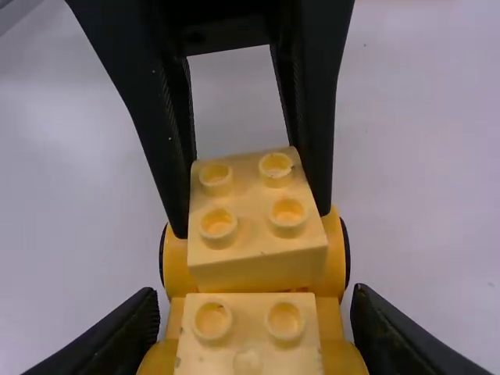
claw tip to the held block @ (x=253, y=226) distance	3 centimetres
